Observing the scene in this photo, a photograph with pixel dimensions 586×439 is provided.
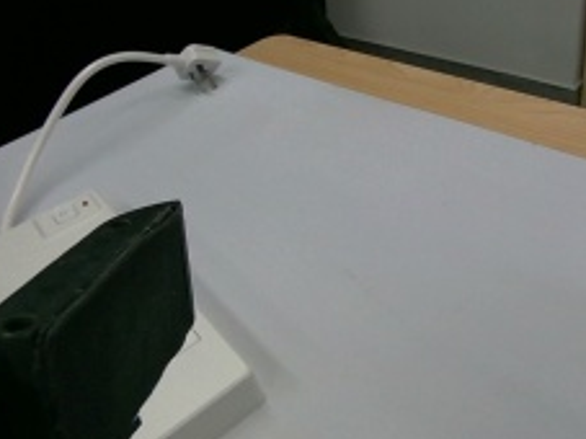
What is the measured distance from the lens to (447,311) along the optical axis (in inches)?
11.57

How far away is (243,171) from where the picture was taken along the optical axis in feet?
1.432

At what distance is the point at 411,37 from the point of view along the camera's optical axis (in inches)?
64.69

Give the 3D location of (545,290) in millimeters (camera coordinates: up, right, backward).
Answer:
(-39, 136, -287)

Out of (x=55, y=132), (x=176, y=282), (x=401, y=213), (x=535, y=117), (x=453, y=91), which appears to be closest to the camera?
(x=176, y=282)

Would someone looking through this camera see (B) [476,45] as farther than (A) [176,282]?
Yes

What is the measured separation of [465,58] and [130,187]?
52.97 inches

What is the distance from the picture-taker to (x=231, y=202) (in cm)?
41.1

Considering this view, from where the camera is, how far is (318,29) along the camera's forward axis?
4.937 ft

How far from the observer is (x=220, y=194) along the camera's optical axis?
0.421m

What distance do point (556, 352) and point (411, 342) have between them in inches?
2.80

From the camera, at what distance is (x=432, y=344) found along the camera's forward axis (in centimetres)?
28.0

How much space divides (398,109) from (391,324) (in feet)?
0.734

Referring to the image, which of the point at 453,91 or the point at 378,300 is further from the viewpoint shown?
the point at 453,91

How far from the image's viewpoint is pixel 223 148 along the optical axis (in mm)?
470

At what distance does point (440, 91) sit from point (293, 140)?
0.510 ft

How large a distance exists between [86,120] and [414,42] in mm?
1303

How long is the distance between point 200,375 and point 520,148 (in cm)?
26.4

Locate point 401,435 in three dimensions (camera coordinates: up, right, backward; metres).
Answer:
(-0.095, 0.049, -0.250)

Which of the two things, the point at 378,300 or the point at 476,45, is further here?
the point at 476,45

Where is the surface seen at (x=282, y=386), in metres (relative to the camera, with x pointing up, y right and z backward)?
(-0.081, -0.004, -0.285)

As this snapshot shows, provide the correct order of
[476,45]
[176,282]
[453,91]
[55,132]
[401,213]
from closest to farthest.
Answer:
[176,282] → [401,213] → [453,91] → [55,132] → [476,45]

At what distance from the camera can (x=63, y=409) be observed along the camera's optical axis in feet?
0.222
